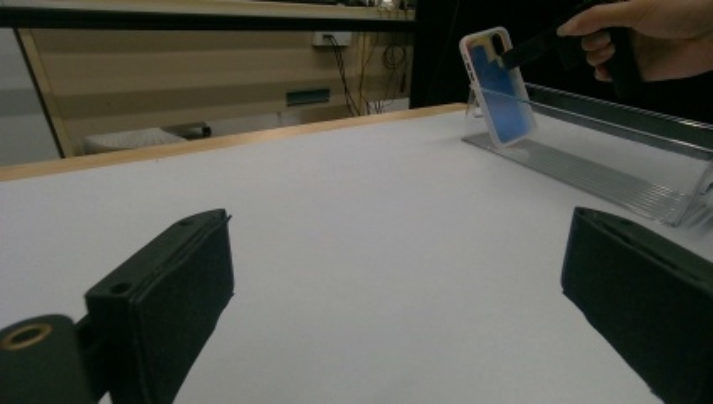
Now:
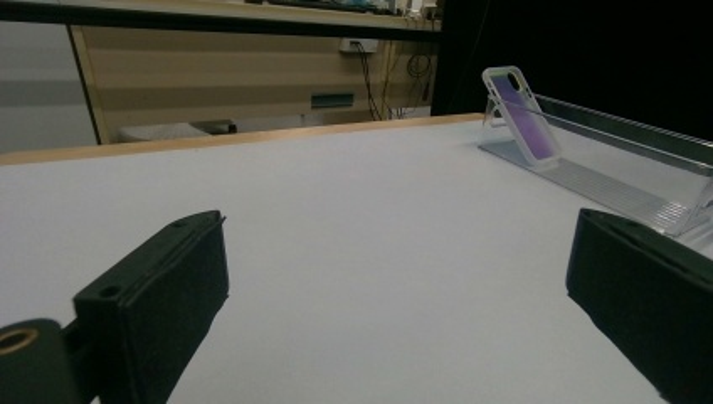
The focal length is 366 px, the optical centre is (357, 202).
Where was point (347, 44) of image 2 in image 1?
[319, 38]
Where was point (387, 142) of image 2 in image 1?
[366, 139]
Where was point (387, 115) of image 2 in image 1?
[365, 109]
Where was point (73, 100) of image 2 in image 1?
[28, 110]
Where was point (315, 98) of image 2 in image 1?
[290, 95]
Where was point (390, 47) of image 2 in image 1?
[364, 39]
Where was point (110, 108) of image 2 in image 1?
[70, 117]
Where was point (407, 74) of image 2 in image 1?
[383, 66]
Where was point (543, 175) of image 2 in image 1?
[531, 166]
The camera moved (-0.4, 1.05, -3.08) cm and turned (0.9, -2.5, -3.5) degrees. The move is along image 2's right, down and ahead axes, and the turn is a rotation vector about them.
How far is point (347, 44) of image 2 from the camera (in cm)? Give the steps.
Match in image 1: (319, 38)
Lens distortion: small
Without the rotation = (319, 38) rotated by (-0.9, 2.5, 3.5) degrees = (345, 44)
Disparity in x = 345 - 347 = -2 px, too small to triangulate
Depth ~ 152.9 cm
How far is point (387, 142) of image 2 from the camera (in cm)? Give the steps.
Match in image 1: (366, 139)
Lens distortion: small
Without the rotation = (366, 139) rotated by (-0.9, 2.5, 3.5) degrees = (386, 146)
Disparity in y = 146 - 142 = 4 px, too small to triangulate
Depth ~ 50.2 cm
